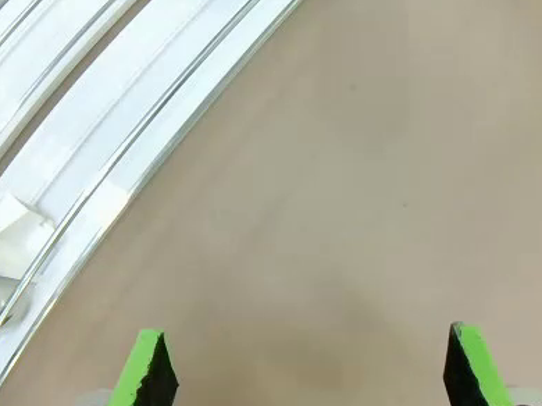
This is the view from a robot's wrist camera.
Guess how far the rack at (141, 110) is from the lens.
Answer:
It's roughly 0.258 meters from the lens.
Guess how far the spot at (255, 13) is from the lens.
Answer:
It's roughly 0.270 meters from the lens.
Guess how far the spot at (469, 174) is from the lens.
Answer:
It's roughly 0.272 meters from the lens.
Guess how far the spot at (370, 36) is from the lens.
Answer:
It's roughly 0.279 meters from the lens.
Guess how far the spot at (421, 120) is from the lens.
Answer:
It's roughly 0.274 meters from the lens.
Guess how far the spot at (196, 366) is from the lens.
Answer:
It's roughly 0.245 meters from the lens.
